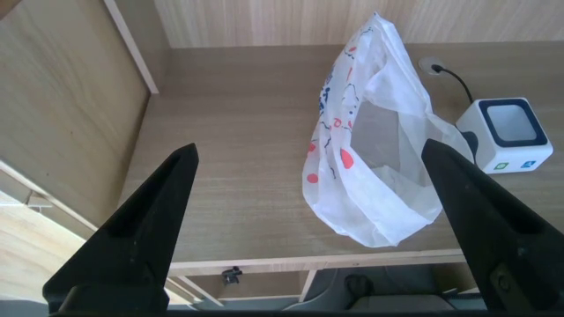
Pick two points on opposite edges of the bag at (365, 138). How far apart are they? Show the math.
Actual size ~ 24.4 cm
Edges: (328, 78), (422, 228)
Size in pixels = sqrt((422 - 328)**2 + (228 - 78)**2) = 177 px
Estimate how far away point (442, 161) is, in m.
0.11
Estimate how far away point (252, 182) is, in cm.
43.6
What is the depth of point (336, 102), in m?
0.40
